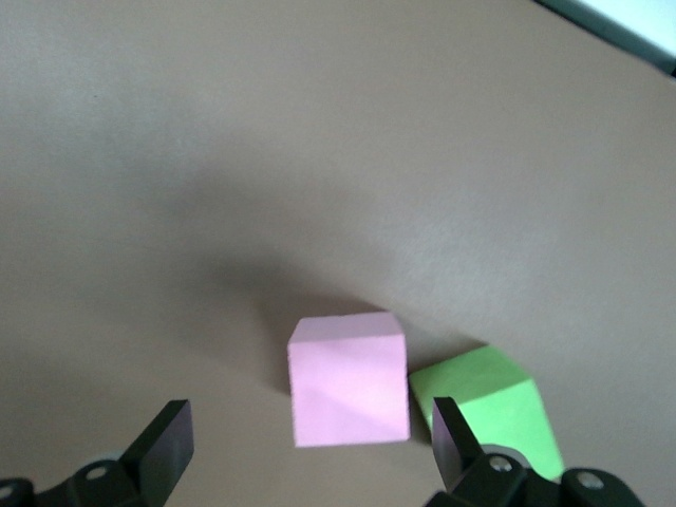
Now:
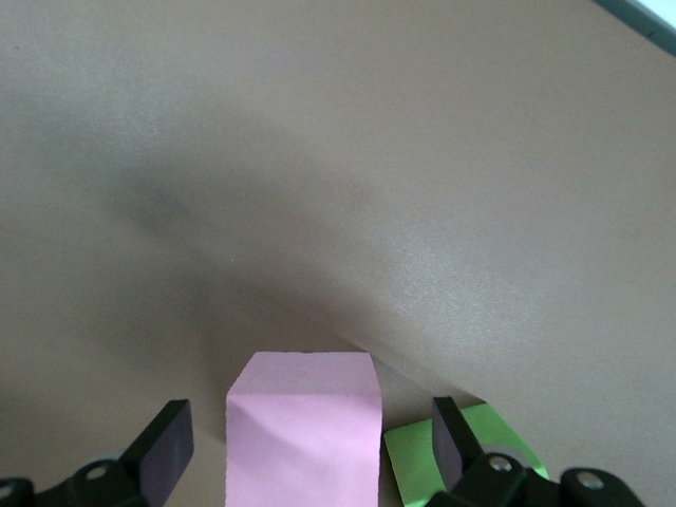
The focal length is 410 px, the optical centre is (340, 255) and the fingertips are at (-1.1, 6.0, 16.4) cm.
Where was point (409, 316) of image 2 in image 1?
[420, 280]
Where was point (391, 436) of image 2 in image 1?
[414, 377]
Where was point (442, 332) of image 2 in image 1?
[448, 290]
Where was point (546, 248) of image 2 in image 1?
[528, 215]
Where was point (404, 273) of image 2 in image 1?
[413, 245]
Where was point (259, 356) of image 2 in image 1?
[304, 321]
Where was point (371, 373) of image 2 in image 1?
[395, 329]
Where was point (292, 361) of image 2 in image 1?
[331, 324]
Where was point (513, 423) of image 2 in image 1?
[513, 359]
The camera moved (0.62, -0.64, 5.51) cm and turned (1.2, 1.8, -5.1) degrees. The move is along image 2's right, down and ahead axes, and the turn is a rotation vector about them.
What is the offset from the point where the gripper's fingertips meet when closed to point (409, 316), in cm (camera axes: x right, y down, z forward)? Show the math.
Same point in image 1: (420, 280)
Lens distortion: small
With the camera's turn undone = (420, 280) rotated by (-1.2, -1.8, 5.1) degrees = (404, 295)
Parallax in y = 295 − 316 = -21 px
Pixels from centre = 295 − 255 = 40 px
Depth = (focal length × move down − pixels from centre × move ahead) / parallax = (410 × (-0.64) − 40 × 5.51) / (-21) = (-262.4 − 220.4) / (-21) = -482.8 / (-21) = 23.0 cm
Right of the camera = (x − centre x) × depth / focal length = (409 − 340) × 23.0 / 410 = 3.9 cm
Down from the camera = (y − centre y) × depth / focal length = (316 − 255) × 23.0 / 410 = 3.4 cm
From the fingertips = (right, down, depth) − fingertips = (3.9, 3.4, 23.0) − (-1.1, 6.0, 16.4) = (5.0, -2.6, 6.6) cm
Is that point where the fingertips would close? no
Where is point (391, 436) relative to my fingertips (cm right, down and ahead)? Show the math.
Same point in image 1: (414, 377)
Lens distortion: small
With the camera's turn undone = (414, 377) rotated by (-1.2, -1.8, 5.1) degrees = (390, 391)
Parallax in y = 391 − 436 = -45 px
Pixels from centre = 391 − 255 = 136 px
Depth = (focal length × move down − pixels from centre × move ahead) / parallax = (410 × (-0.64) − 136 × 5.51) / (-45) = (-262.4 − 749.36) / (-45) = -1011.76 / (-45) = 22.5 cm
Right of the camera = (x − centre x) × depth / focal length = (391 − 340) × 22.5 / 410 = 2.8 cm
Down from the camera = (y − centre y) × depth / focal length = (436 − 255) × 22.5 / 410 = 9.9 cm
From the fingertips = (right, down, depth) − fingertips = (2.8, 9.9, 22.5) − (-1.1, 6.0, 16.4) = (3.9, 3.9, 6.1) cm
Is that point where the fingertips would close? no
